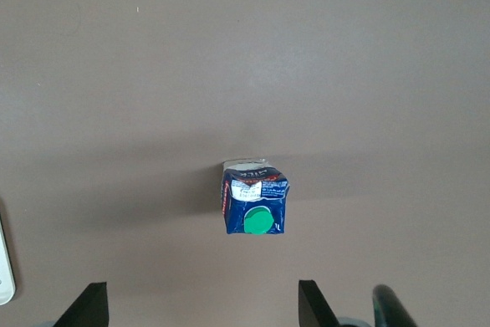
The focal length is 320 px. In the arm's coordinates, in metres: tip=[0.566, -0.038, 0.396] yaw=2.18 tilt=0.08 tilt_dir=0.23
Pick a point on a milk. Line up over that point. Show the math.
Milk: pixel (252, 200)
Going straight down, the gripper lands at: (222, 158)
Error right in the image ≈ 0.037 m
Error up in the image ≈ -0.014 m
Image right, in the arm's axes = (cos(yaw), sin(yaw)) = (cos(2.18), sin(2.18)) = (-0.572, 0.820)
Image up, in the arm's axes = (-sin(yaw), cos(yaw)) = (-0.820, -0.572)
Move = error right × image right + error up × image up = 0.037 × (-0.572, 0.820) + (-0.014) × (-0.820, -0.572) = (-0.010, 0.038) m
New position = tip + move = (0.566, -0.038) + (-0.010, 0.038) = (0.556, 0.000) m
Length of the move = √((-0.010)² + 0.038²) = 0.039 m
Already lined up (within 0.02 m)? 0.039 ≥ 0.02, so no
